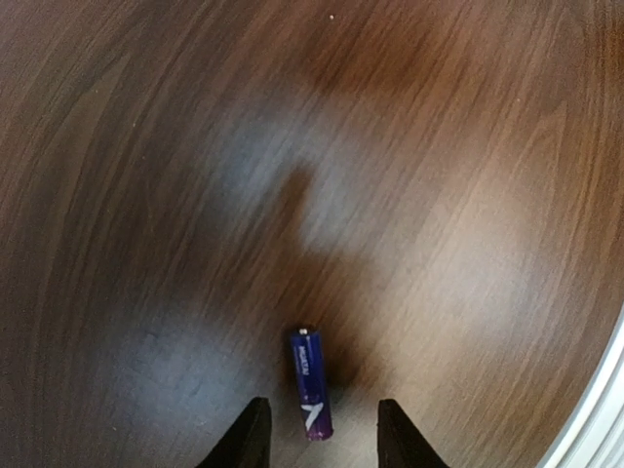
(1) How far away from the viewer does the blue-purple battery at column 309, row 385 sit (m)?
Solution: About 0.10 metres.
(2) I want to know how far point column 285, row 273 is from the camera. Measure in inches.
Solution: About 5 inches.
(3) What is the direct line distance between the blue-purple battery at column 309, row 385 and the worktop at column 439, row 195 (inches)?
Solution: About 3 inches.
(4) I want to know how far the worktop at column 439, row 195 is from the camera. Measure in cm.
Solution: About 12 centimetres.
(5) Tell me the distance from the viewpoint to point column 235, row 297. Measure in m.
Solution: About 0.11 metres.
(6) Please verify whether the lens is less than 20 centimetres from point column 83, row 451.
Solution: Yes.
